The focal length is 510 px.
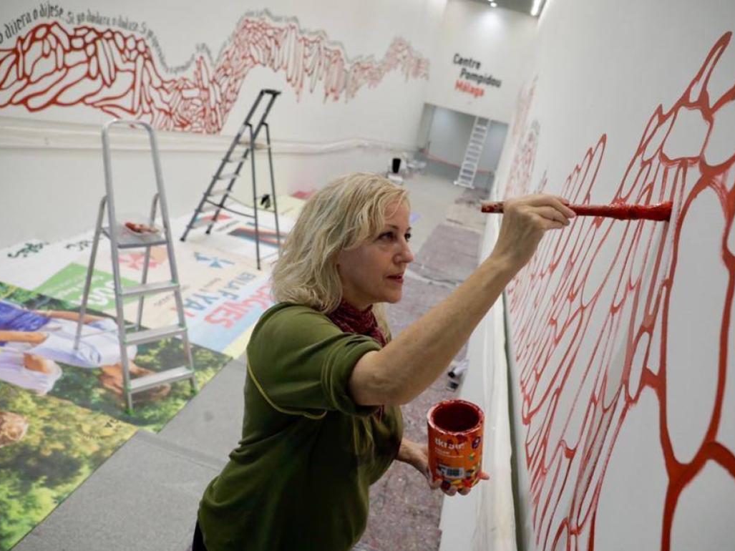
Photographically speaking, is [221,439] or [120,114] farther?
[120,114]

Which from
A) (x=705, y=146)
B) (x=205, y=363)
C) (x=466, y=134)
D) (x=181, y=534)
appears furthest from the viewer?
(x=466, y=134)

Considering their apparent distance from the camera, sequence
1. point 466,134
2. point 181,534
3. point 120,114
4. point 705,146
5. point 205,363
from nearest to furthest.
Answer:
1. point 705,146
2. point 181,534
3. point 205,363
4. point 120,114
5. point 466,134

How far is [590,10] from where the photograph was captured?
242cm

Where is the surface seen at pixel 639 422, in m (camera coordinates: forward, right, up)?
(0.75, 0.41, -0.22)

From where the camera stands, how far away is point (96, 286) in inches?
154

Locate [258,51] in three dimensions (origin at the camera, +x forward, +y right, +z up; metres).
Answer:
(6.14, -1.30, 2.69)

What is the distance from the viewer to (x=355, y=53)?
28.9 feet

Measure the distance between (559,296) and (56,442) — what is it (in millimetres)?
2395

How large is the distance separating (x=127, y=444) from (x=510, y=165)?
5474mm

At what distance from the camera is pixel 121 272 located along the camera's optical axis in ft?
13.9

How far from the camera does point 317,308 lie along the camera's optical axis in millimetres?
1128

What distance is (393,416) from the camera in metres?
1.42

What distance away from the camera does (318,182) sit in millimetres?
9056

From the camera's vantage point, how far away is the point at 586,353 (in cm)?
111

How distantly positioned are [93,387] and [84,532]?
0.98m

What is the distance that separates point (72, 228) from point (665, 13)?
4567mm

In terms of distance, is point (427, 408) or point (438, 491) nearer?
point (438, 491)

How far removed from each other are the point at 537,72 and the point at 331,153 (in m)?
4.45

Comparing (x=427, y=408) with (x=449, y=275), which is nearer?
(x=427, y=408)

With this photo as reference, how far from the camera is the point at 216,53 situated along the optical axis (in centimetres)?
540

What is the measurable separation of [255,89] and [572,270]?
579cm

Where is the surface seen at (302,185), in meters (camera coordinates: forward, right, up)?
(8.49, -1.07, 1.49)
